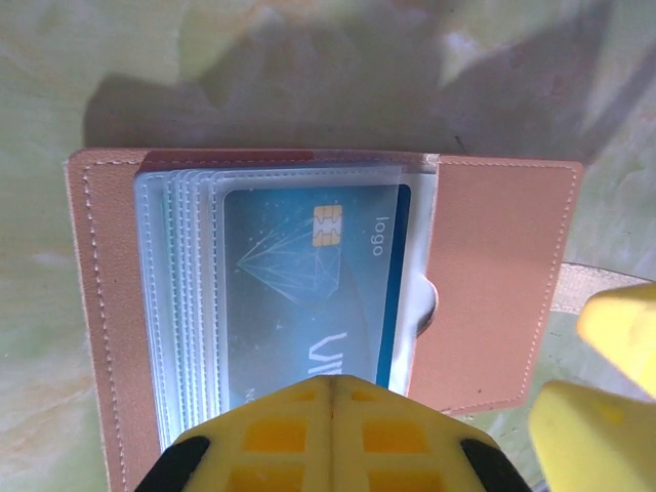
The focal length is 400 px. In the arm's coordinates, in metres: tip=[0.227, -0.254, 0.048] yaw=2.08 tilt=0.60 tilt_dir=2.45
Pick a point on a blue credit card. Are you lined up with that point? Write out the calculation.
Blue credit card: at (308, 277)
Where the gripper would land if lowered straight down: (292, 333)
Error right in the picture ≈ 0.005 m
Error up in the picture ≈ 0.017 m
Picture right, in the arm's axes = (cos(yaw), sin(yaw)) = (cos(2.08), sin(2.08)) = (-0.487, 0.873)
Picture up, in the arm's axes = (-sin(yaw), cos(yaw)) = (-0.873, -0.487)
Move = error right · picture right + error up · picture up = 0.005 · (-0.487, 0.873) + 0.017 · (-0.873, -0.487) = (-0.017, -0.004) m
Goal = tip + move = (0.227, -0.254) + (-0.017, -0.004) = (0.210, -0.258) m
Length of the move = √((-0.017)² + (-0.004)²) = 0.017 m
Lined up (within 0.02 m)? 0.017 < 0.02, so yes
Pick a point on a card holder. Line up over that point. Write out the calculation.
Card holder: at (502, 277)
Where the gripper would land if lowered straight down: (292, 333)
Error right in the picture ≈ 0.085 m
Error up in the picture ≈ 0.002 m
Picture right, in the arm's axes = (cos(yaw), sin(yaw)) = (cos(2.08), sin(2.08)) = (-0.487, 0.873)
Picture up, in the arm's axes = (-sin(yaw), cos(yaw)) = (-0.873, -0.487)
Move = error right · picture right + error up · picture up = 0.085 · (-0.487, 0.873) + 0.002 · (-0.873, -0.487) = (-0.043, 0.073) m
Goal = tip + move = (0.227, -0.254) + (-0.043, 0.073) = (0.184, -0.181) m
Length of the move = √((-0.043)² + 0.073²) = 0.085 m
Already lined up (within 0.02 m)? 0.085 ≥ 0.02, so no
